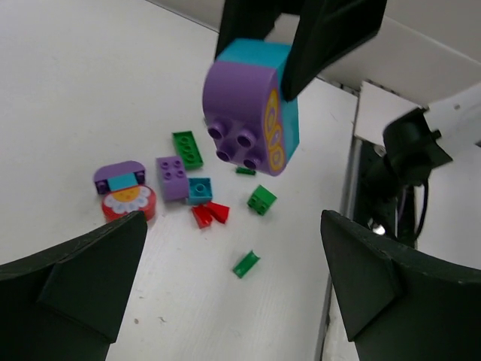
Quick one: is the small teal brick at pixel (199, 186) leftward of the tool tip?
Yes
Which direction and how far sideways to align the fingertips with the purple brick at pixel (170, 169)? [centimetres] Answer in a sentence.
The left/right displacement of the purple brick at pixel (170, 169) relative to the tool tip is 8.7 cm to the left.
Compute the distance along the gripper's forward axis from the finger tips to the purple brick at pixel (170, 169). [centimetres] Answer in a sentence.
The gripper's remaining advance to be level with the purple brick at pixel (170, 169) is 17.6 cm.
